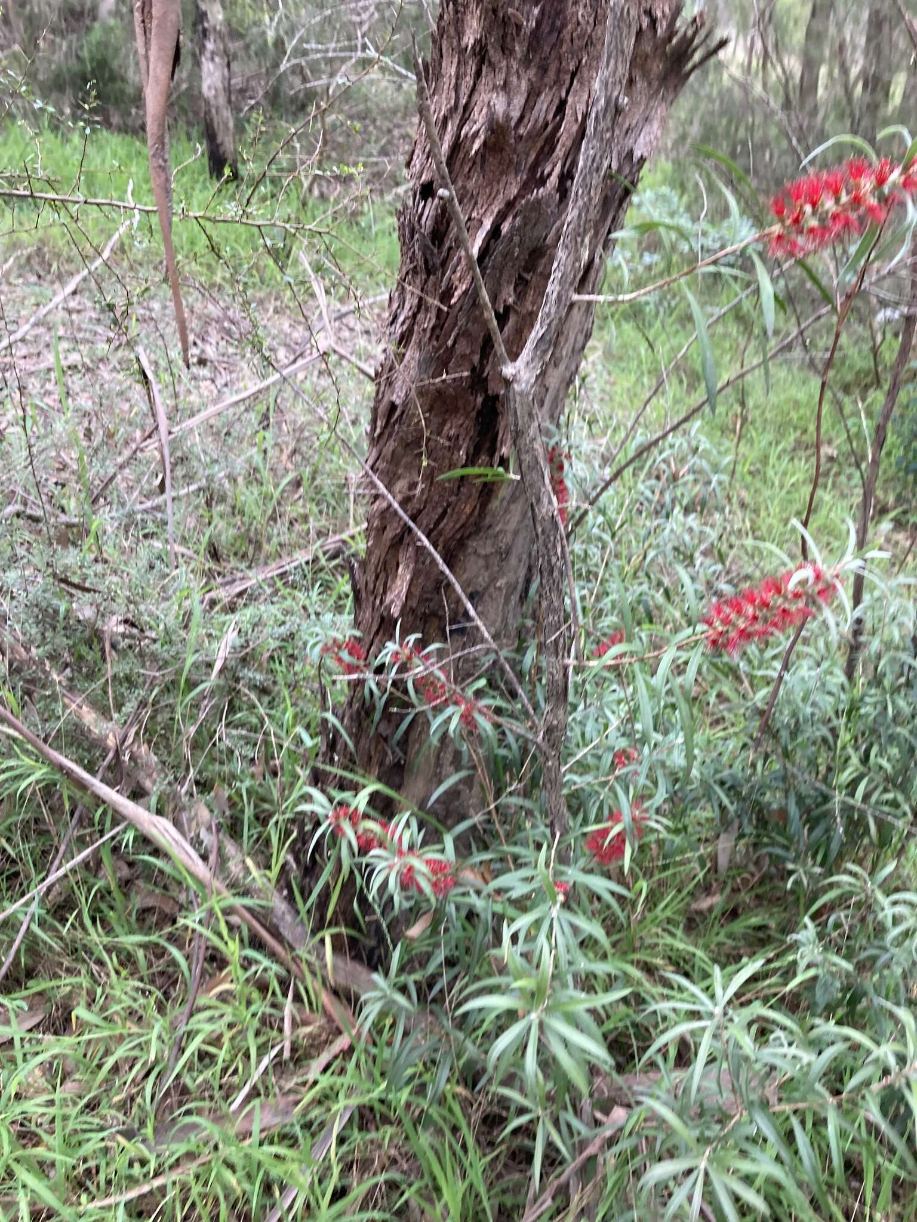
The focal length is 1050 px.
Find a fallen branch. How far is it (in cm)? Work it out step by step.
Location: (162, 445)
Edge pixels: (139, 345), (174, 567)
Span in pixels = sqrt((174 - 139)^2 + (567 - 345)^2) = 225 px
Physical span ≈ 30.2 cm
Depth = focal length * physical span / span in pixels = 1050 * 30.2 / 225 = 140.9 cm
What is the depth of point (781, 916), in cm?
130.2
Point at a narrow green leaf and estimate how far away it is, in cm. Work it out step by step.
Location: (704, 349)
Edge pixels: (686, 285), (714, 412)
Span in pixels = sqrt((714 - 686)^2 + (412 - 285)^2) = 130 px
Physical span ≈ 9.6 cm
Depth = focal length * physical span / span in pixels = 1050 * 9.6 / 130 = 77.5 cm
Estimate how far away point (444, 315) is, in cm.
101.5
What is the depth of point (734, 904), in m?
1.35
